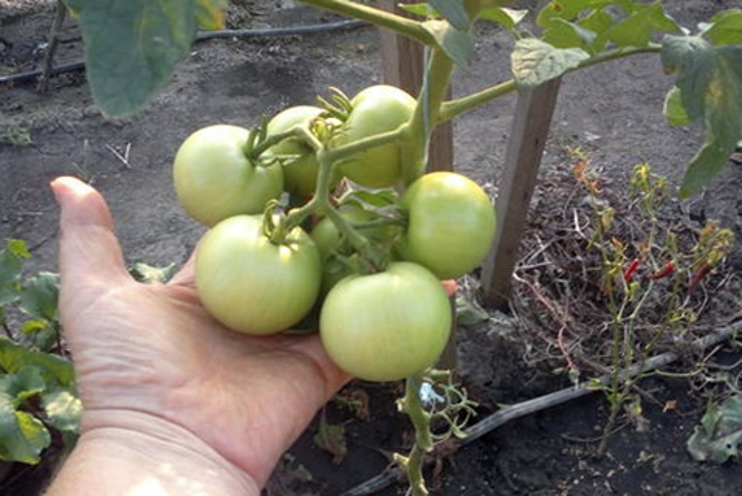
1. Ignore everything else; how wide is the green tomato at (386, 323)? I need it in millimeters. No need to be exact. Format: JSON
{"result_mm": 67}
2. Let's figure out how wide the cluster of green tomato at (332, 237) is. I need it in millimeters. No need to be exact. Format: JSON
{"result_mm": 159}
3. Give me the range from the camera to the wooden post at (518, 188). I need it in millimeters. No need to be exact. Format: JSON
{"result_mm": 1056}
